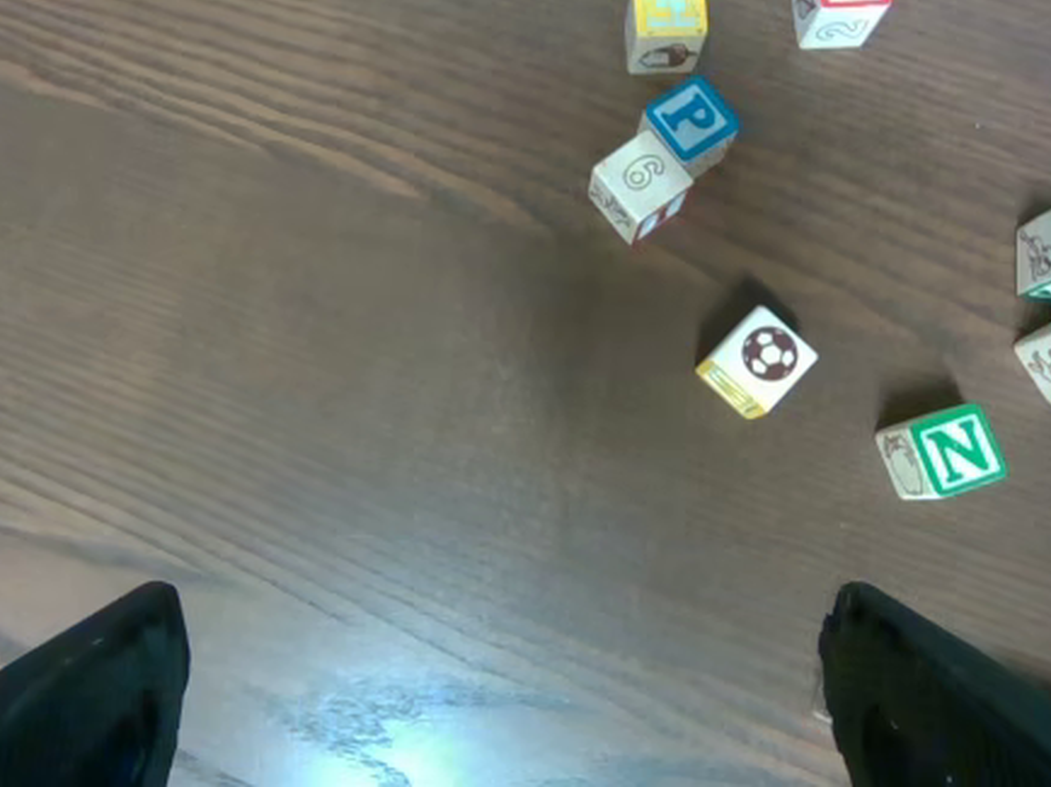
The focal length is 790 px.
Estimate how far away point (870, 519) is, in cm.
31.8
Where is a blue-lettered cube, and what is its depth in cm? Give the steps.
Position in the image: (693, 119)
Edges: (663, 95), (723, 155)
Size in pixels = √((723 - 663)² + (155 - 95)²) = 85 px
Real size ≈ 3.5 cm
Depth = focal length × real size / size in pixels = 790 × 3.5 / 85 = 32.5 cm
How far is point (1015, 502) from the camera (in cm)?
31.7
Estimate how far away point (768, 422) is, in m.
0.328
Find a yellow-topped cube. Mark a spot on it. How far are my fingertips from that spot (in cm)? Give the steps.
Where the fingertips would meet: at (488, 630), depth ≈ 9.5 cm
Yellow-topped cube: at (667, 10), depth ≈ 33.6 cm
Forward = object depth - fingertip depth = 33.6 - 9.5 = 24.1 cm
Right of the fingertips ≈ 7.4 cm
Down from the fingertips ≈ -18.0 cm
Straight-line distance = √(forward² + right² + down²) = √(24.1² + 7.4² + (-18.0)²) = 31.0 cm
